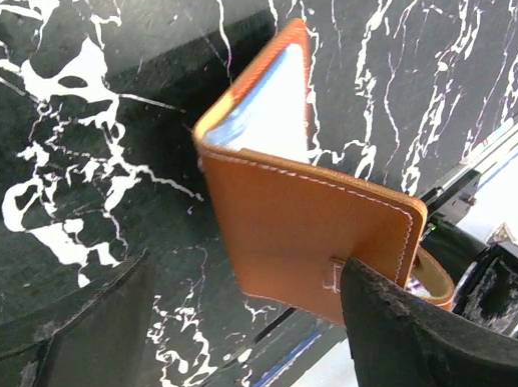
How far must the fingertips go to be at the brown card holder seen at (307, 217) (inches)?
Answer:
1.0 in
